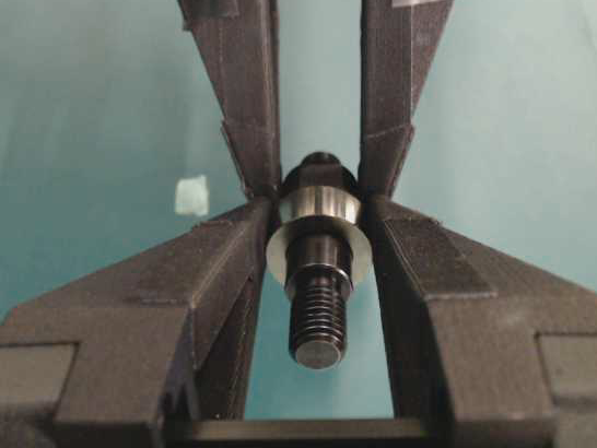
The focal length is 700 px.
(1) Judging by the image, how wide do you think the tiny pale square scrap seen at (191, 196) is (millimeters)?
Solution: 13
(2) depth from camera for the tiny pale square scrap seen at (191, 196)
Answer in millimeters.
Solution: 265
(3) Depth estimate for the dark stepped shaft seen at (319, 307), please. Answer in millimeters.
Solution: 147
(4) Find the distance between the silver washer seen at (278, 254) and the camera. Answer in millimeters.
Solution: 164
